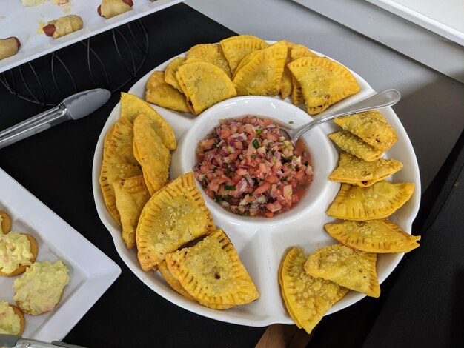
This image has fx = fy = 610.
Q: How far back from the lens is the white ceramic bowl?
A: 0.671 m
Q: Estimate how far from the lens the white round serving platter is.
A: 0.595 m
Q: The pico de gallo salsa is how far from the camera?
A: 0.634 m
Q: Distance of the silver spoon from the lens?
A: 0.637 m
Q: I'm wondering how far the white ceramic bowl at 265,112 is from the pico de gallo salsa at 253,166.
A: 0.073 m
